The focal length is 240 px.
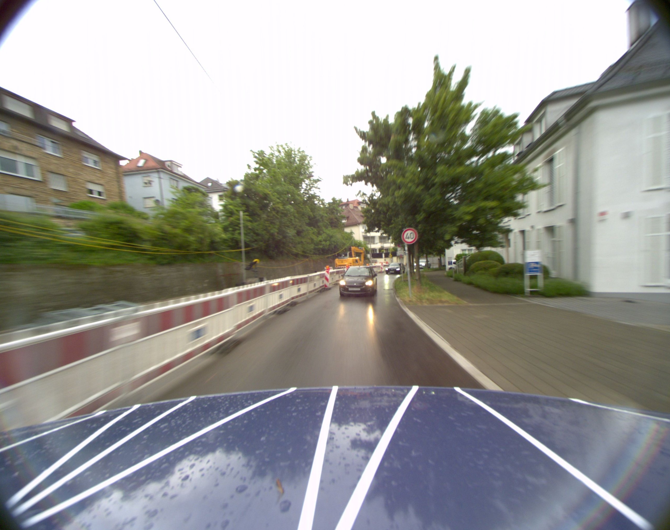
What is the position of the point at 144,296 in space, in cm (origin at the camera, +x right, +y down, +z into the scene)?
(-915, 152, 1138)

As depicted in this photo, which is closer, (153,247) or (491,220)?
(491,220)

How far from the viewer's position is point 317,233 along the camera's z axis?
37537 mm

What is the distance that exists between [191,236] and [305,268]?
16797 millimetres

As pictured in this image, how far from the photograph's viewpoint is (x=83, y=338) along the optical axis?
2.19 metres

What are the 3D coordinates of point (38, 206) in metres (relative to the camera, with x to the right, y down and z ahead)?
(-23.14, -4.57, 18.61)

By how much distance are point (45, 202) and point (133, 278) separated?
663 inches

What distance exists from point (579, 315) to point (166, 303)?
16.5m

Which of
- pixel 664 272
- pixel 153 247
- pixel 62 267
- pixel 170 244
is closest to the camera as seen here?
pixel 664 272

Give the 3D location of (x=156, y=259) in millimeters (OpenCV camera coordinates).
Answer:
(-9361, -295, 12437)

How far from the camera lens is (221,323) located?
4.35 meters

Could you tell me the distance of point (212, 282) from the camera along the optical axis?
52.7ft

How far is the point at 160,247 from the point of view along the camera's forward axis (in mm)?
12541

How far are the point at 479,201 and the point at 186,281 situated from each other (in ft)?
49.8

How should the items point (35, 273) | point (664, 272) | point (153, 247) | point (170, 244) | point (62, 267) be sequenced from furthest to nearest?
point (170, 244) > point (153, 247) > point (62, 267) > point (35, 273) > point (664, 272)

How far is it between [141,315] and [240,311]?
297 inches

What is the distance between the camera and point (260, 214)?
21.3 metres

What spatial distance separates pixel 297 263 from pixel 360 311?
21.2 metres

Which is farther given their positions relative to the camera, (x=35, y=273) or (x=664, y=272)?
(x=35, y=273)

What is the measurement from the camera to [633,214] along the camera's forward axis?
7464mm

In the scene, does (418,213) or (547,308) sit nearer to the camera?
(547,308)

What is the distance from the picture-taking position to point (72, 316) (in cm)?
776

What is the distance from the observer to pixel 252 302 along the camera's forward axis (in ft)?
19.2
